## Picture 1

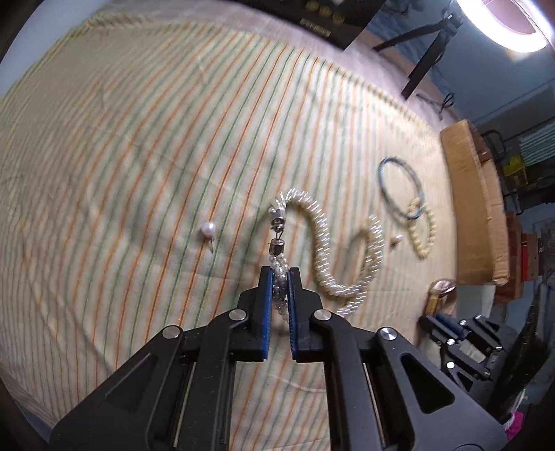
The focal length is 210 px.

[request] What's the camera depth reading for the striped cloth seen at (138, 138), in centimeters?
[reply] 11.6 centimetres
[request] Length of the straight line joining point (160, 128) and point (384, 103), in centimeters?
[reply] 25.2 centimetres
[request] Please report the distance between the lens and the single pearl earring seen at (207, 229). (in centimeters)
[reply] 12.1 centimetres
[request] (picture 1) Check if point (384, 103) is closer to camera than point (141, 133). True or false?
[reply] false
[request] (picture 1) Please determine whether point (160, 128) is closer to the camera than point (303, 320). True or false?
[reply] false
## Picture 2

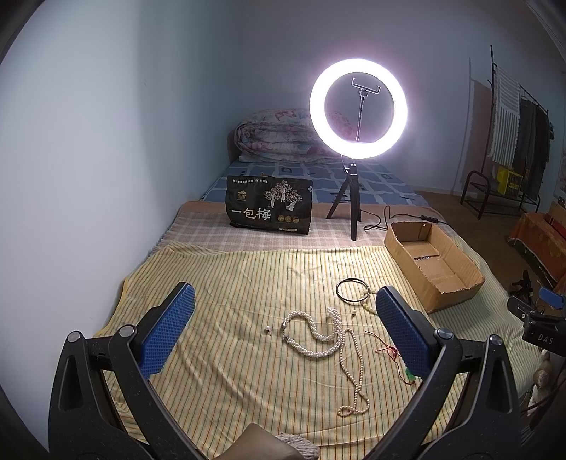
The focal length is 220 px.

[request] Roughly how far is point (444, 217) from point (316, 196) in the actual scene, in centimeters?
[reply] 128.8 centimetres
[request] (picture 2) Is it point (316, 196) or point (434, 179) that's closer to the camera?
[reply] point (316, 196)
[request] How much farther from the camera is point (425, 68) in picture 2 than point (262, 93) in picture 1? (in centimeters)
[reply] 109.6 centimetres
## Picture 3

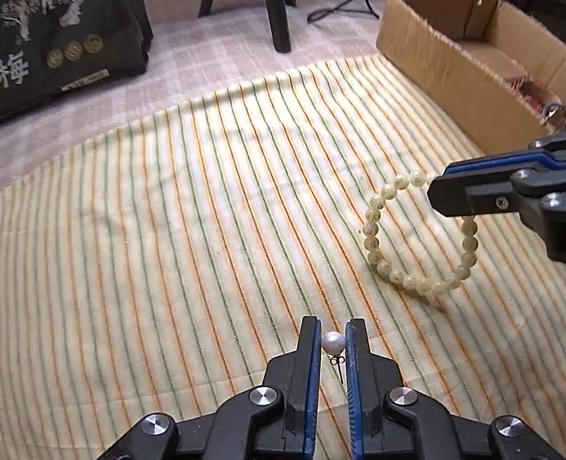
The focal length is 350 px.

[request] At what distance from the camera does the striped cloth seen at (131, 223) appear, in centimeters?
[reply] 18.9 centimetres
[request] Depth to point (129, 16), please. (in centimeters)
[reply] 22.6 centimetres
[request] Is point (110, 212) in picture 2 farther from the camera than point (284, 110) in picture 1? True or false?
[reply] true
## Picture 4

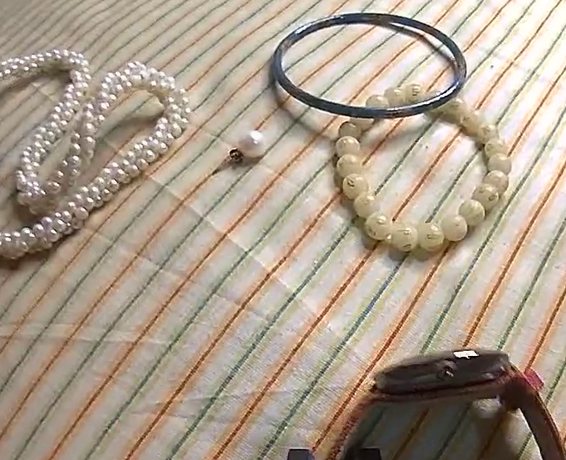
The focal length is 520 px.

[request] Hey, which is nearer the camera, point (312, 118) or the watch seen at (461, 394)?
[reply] the watch seen at (461, 394)
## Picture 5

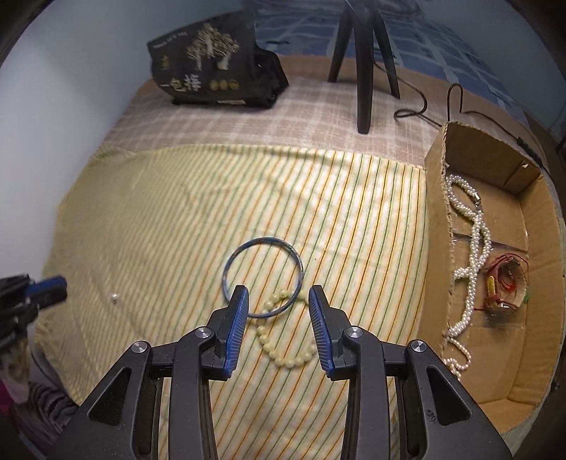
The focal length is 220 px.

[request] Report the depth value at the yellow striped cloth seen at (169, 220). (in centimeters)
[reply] 22.5 centimetres
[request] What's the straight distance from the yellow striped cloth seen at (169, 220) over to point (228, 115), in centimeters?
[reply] 17.1 centimetres
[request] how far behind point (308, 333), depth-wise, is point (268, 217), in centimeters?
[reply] 4.2 centimetres
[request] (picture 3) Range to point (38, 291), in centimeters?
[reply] 16.6 centimetres
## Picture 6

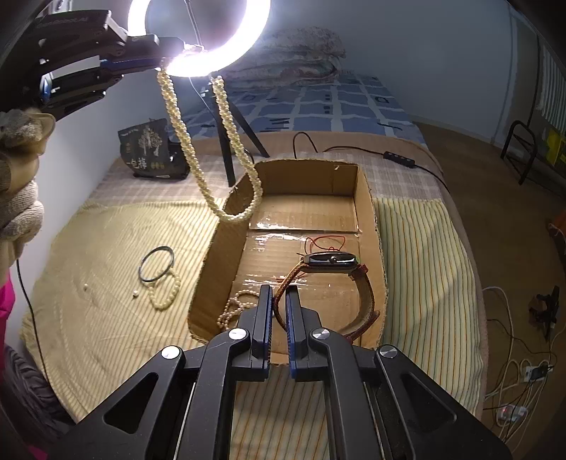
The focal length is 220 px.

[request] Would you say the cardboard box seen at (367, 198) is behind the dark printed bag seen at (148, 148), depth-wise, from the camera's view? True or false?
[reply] false
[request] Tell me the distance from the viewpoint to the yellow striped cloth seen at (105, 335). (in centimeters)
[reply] 23.2 centimetres
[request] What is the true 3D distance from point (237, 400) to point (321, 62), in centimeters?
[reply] 117.0 centimetres
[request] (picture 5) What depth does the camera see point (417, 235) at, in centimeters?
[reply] 16.5 centimetres
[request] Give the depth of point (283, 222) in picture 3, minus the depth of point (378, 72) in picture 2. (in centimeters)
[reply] -20.7 centimetres
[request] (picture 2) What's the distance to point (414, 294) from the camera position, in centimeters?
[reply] 38.8 centimetres
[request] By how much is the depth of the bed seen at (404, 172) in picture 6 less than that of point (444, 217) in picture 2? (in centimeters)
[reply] 105.3 centimetres
